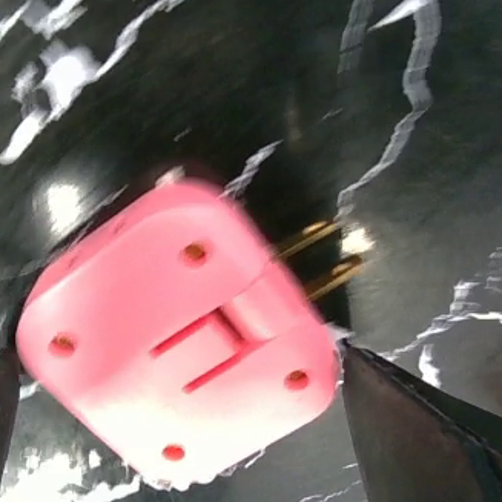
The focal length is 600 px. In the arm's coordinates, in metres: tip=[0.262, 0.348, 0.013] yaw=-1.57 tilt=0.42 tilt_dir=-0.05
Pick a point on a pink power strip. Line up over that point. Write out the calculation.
Pink power strip: at (168, 329)
Spot straight below the gripper: (178, 361)
Offset right in the image ≈ -0.002 m
Offset up in the image ≈ 0.017 m
Image right, in the arm's axes = (cos(yaw), sin(yaw)) = (cos(-1.57), sin(-1.57)) = (0.001, -1.000)
Image up, in the arm's axes = (-sin(yaw), cos(yaw)) = (1.000, 0.001)
Move = offset right · image right + offset up · image up = -0.002 · (0.001, -1.000) + 0.017 · (1.000, 0.001) = (0.017, 0.002) m
New position = tip + move = (0.262, 0.348) + (0.017, 0.002) = (0.279, 0.350) m
Length of the move = √(0.017² + 0.002²) = 0.017 m
Lined up already (within 0.02 m)? 0.017 < 0.02, so yes
